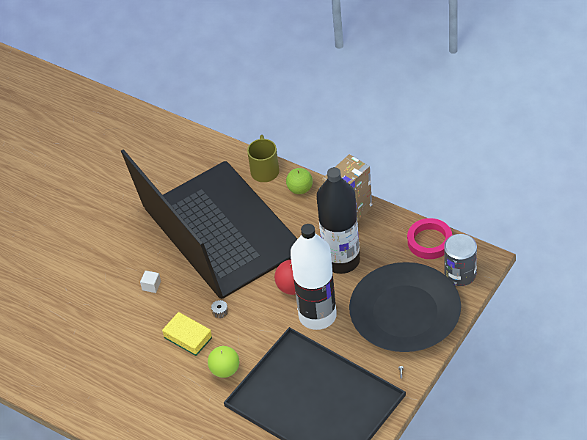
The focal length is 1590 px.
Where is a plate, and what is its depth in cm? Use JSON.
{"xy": [405, 306], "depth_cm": 364.3}
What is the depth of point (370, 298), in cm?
366.0
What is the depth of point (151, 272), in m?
3.726
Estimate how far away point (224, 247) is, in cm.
378.5
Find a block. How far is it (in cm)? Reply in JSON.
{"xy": [150, 281], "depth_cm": 370.8}
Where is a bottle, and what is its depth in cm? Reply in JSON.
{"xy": [313, 279], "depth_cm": 348.2}
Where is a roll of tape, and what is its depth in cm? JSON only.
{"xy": [428, 226], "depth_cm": 377.9}
